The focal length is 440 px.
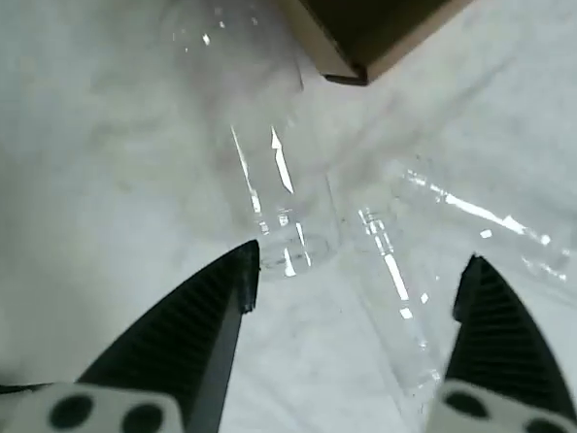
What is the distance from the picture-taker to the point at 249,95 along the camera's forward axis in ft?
0.57

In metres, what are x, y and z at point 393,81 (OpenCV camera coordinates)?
(0.043, -0.056, 0.182)

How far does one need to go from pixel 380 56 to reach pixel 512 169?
0.12 m

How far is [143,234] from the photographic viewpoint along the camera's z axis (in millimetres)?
185

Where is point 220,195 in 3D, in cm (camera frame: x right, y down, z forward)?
(-2.9, -0.9, 18.5)

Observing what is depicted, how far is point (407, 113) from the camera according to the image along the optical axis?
0.613 ft

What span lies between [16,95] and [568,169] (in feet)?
0.78

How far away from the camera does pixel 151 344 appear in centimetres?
9.2

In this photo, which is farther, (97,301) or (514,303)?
(97,301)

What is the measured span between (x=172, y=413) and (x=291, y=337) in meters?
0.14

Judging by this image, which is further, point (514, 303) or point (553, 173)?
point (553, 173)

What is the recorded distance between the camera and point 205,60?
0.17 m

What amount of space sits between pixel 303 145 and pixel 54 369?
0.483 ft

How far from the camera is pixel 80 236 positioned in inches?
7.10

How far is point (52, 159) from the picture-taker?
17.0 centimetres

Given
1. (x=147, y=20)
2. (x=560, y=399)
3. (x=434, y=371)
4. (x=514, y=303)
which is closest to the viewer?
(x=560, y=399)

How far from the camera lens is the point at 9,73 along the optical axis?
15.8 cm

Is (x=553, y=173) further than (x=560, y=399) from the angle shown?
Yes

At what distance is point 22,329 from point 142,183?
0.08 meters

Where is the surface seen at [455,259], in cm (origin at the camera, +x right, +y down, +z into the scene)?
(7.9, 2.0, 21.2)

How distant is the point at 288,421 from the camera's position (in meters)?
0.23

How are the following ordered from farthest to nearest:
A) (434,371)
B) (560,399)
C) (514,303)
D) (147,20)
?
1. (434,371)
2. (147,20)
3. (514,303)
4. (560,399)

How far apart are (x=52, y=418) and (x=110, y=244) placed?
12.1cm
